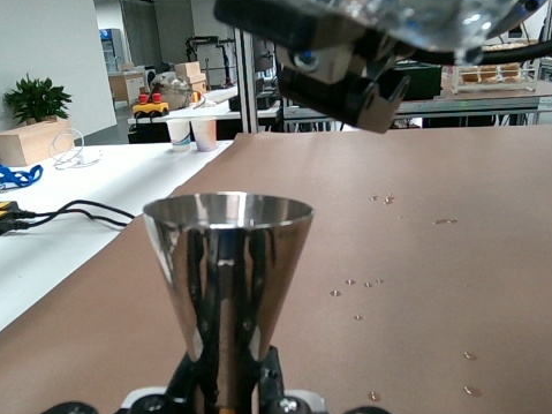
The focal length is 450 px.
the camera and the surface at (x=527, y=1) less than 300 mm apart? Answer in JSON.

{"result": true}

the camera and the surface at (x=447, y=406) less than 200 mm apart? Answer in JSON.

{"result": false}

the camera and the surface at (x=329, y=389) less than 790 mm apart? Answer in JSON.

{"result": true}

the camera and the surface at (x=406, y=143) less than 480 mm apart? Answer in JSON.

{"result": false}

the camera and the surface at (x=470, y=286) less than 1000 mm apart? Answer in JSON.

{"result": true}

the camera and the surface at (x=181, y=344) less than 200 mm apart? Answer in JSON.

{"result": false}

